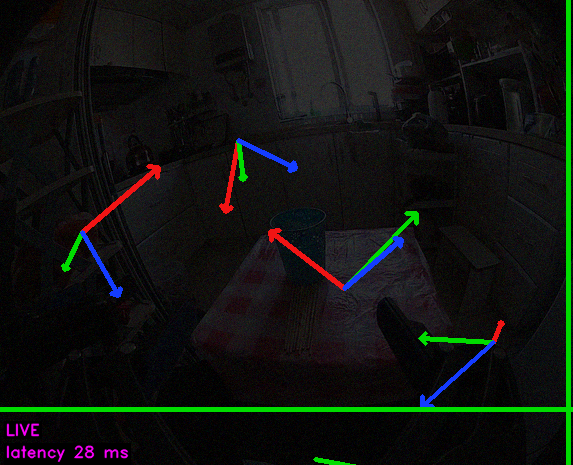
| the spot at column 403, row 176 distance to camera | 110cm |
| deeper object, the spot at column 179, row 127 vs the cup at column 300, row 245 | The spot at column 179, row 127 |
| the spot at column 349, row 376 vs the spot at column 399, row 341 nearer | The spot at column 399, row 341 |
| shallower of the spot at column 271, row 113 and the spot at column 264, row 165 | The spot at column 264, row 165 |
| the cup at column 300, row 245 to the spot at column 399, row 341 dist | 39cm |
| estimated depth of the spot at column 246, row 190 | 155cm |
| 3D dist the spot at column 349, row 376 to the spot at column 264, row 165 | 137cm |
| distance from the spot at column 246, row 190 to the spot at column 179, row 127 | 106cm |
